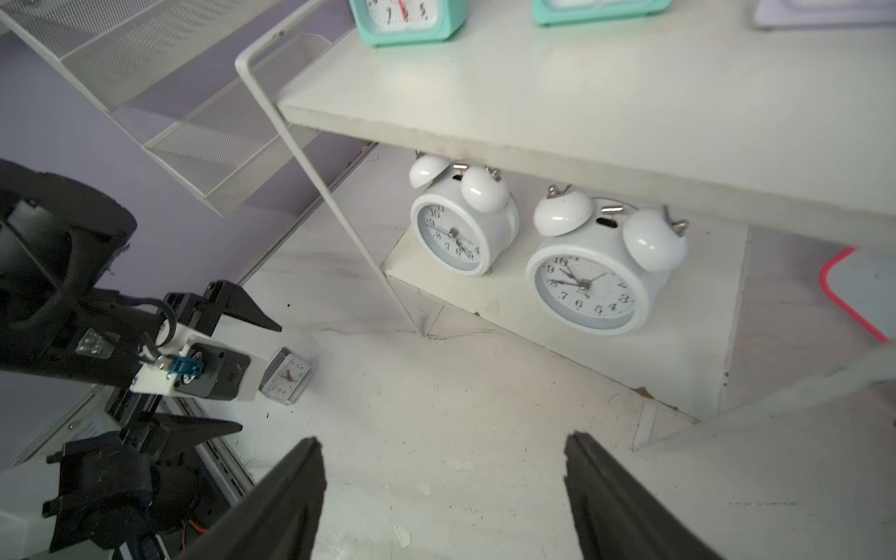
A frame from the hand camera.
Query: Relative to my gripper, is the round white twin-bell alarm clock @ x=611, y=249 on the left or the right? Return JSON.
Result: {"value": "right"}
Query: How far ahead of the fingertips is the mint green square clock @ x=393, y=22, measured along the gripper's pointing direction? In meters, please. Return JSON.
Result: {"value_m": 0.160}
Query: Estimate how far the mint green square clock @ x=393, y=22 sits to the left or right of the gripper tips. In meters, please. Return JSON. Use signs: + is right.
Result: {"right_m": -0.030}
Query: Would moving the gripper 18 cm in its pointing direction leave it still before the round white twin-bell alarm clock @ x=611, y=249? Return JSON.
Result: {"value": false}
